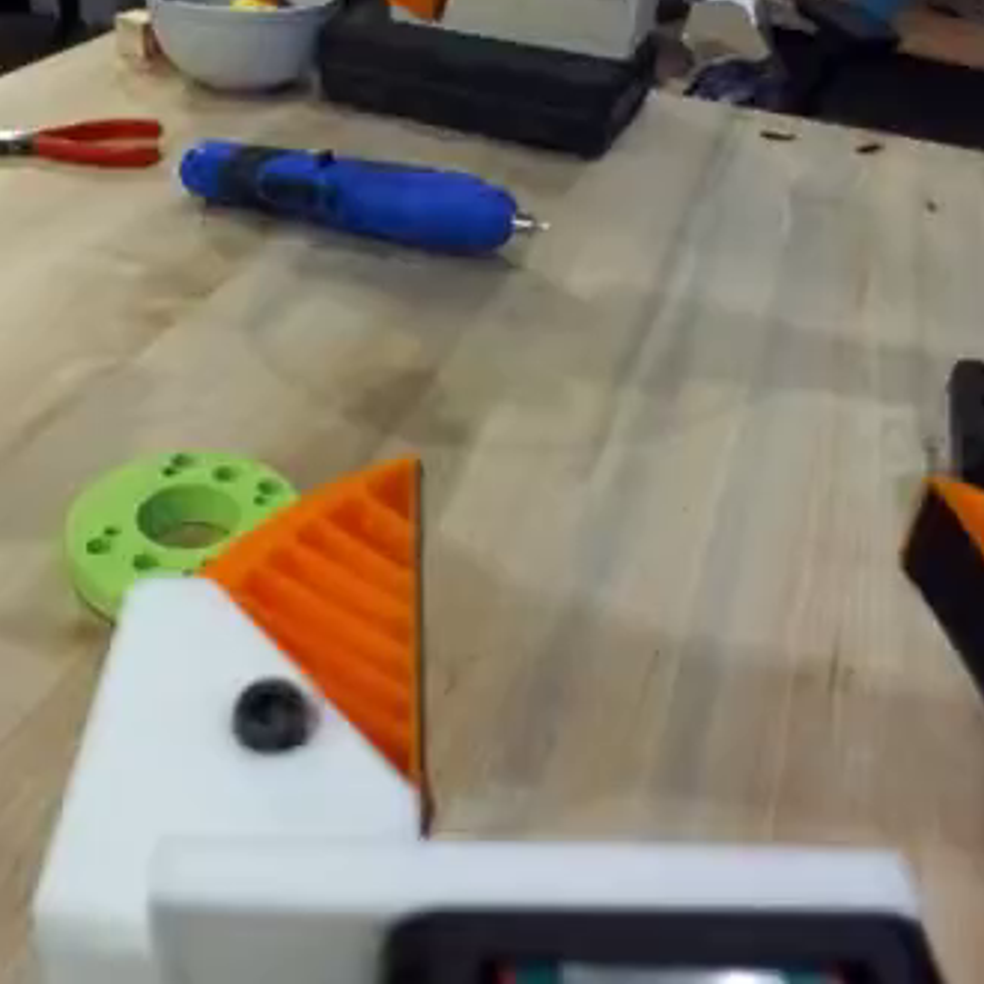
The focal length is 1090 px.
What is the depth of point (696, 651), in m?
0.395
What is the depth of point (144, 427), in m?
0.481
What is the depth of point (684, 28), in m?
1.467
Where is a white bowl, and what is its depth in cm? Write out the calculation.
Position in the image: (237, 22)
Endpoints: (150, 26), (323, 26)
Apparent span = 323 − 150 = 173 px
Real span ≈ 12.9 cm
Distance = focal length × real span ÷ apparent span = 1090 × 12.9 ÷ 173 = 81.3 cm
